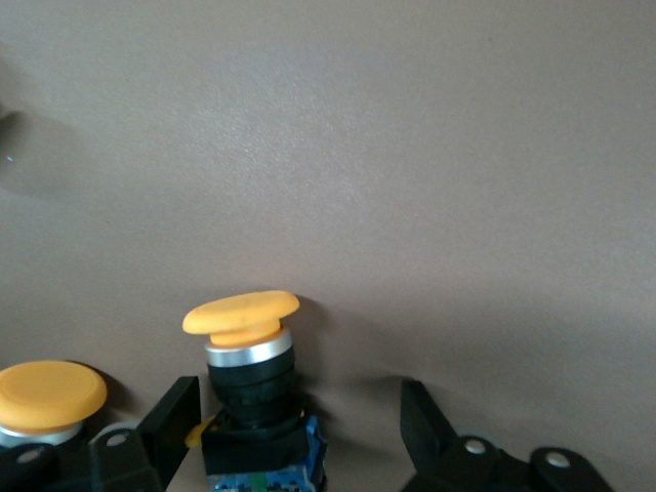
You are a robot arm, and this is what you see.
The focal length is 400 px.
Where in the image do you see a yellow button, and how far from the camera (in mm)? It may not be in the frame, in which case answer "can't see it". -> x=252, y=374, 121 millimeters
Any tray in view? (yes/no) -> no
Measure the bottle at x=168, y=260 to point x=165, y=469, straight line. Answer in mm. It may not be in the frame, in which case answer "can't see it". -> can't see it
